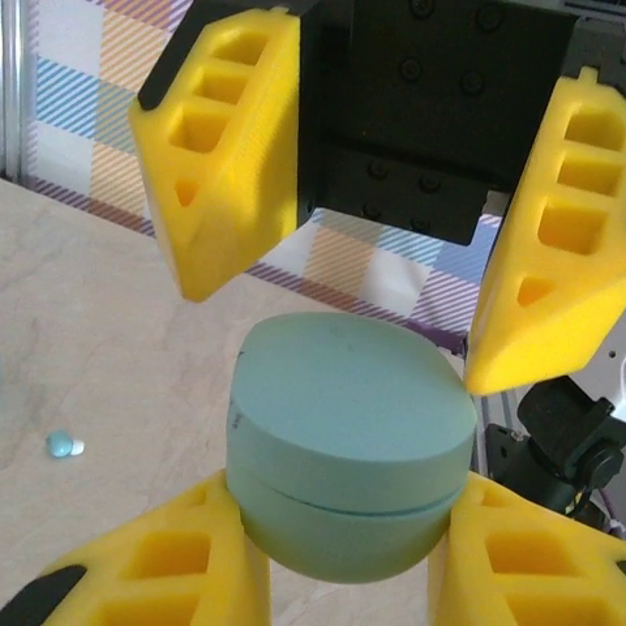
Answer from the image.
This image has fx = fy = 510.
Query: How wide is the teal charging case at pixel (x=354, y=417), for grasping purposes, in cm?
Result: Approximately 3.5 cm.
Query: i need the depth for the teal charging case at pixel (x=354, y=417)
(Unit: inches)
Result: Approximately 2.8 in.
